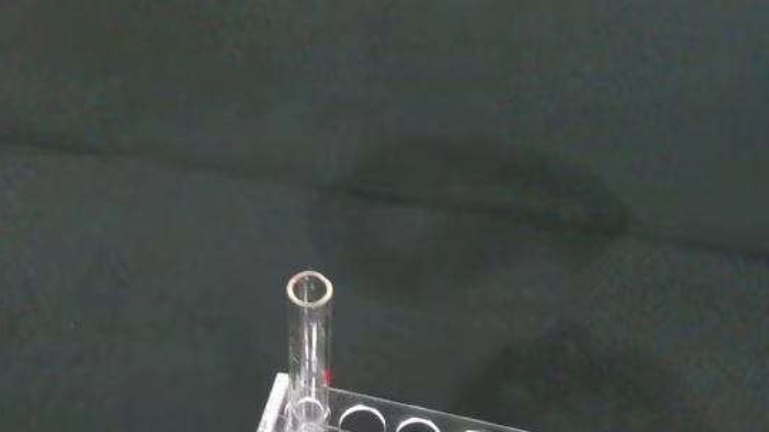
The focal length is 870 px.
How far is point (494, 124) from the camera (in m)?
0.588
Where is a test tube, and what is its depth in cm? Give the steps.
Position in the image: (310, 294)
Endpoints: (290, 360), (330, 360)
Span in the image = 330 - 290 = 40 px
Physical span ~ 1.5 cm
Distance from the camera = focal length * physical span / span in the image = 870 * 1.5 / 40 = 32.6 cm
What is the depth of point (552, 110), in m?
0.596
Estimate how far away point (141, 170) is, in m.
0.566
